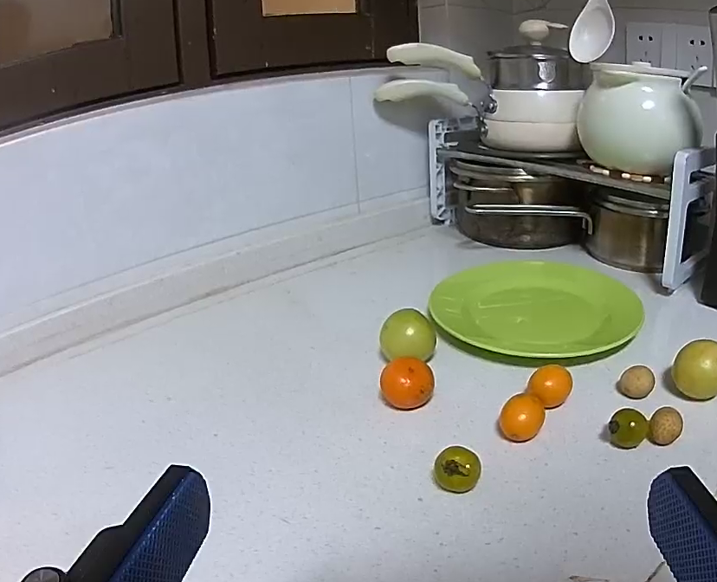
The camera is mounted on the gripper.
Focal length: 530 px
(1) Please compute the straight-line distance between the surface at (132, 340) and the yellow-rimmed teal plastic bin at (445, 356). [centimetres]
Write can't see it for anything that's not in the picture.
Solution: can't see it
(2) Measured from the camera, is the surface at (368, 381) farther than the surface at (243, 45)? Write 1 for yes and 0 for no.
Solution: 0
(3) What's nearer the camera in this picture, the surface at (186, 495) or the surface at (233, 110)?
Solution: the surface at (186, 495)
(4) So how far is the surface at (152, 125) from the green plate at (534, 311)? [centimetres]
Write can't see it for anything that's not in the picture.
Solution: 47.6cm
